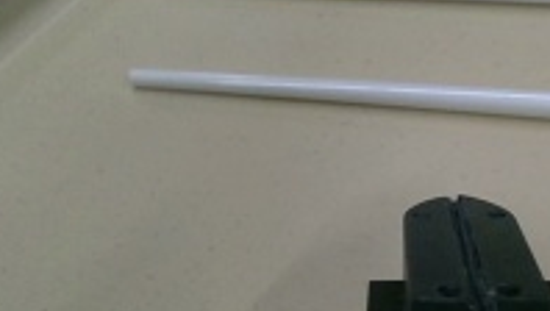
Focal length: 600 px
Prompt: Quick one: depth of the spot at pixel <112, 98>, in mm?
Response: Roughly 161 mm from the viewpoint.

Prompt: nearer the camera? the beige tray at <9, 298> or the spot at pixel <104, 20>
Response: The beige tray at <9, 298>.

Prompt: If I'm looking through this camera, how far away is the spot at pixel <415, 140>, in mm?
Response: Somewhere near 137 mm.

Prompt: Compute the depth of the spot at pixel <251, 262> in camera coordinates. (Unit: mm)
Response: 131 mm, roughly.

Prompt: I need to know which is nearer the camera, the spot at pixel <451, 87> or the spot at pixel <6, 129>.
Response: The spot at pixel <451, 87> is the nearer one.

Prompt: Find the distance between the spot at pixel <154, 104> and the camera. (Unit: mm)
Response: 157 mm from the camera.

